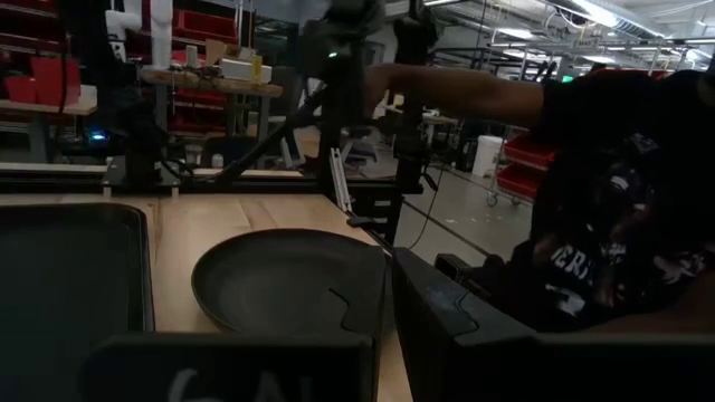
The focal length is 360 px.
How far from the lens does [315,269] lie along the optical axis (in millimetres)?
489

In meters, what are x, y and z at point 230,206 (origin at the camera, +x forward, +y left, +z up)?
(0.682, 0.245, -0.003)

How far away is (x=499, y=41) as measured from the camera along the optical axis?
208.71 inches

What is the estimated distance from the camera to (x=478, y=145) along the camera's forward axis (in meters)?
5.209

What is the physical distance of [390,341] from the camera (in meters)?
0.390

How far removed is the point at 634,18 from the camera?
480.2 cm

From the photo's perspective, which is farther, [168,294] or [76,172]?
[76,172]

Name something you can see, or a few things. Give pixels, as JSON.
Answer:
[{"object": "dark shirt", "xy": [626, 223]}]

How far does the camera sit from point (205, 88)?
235.6cm

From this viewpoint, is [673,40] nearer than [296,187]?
No

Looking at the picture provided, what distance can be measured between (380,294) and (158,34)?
2.679m

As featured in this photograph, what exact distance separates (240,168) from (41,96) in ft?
6.190

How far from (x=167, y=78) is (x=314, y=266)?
7.364 feet

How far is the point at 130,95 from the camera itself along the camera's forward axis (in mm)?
600

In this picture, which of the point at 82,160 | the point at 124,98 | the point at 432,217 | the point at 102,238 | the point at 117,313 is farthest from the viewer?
the point at 432,217

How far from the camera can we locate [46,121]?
2.096 meters

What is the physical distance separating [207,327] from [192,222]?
27.0cm

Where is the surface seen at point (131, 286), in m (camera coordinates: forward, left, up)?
(0.396, 0.253, -0.091)
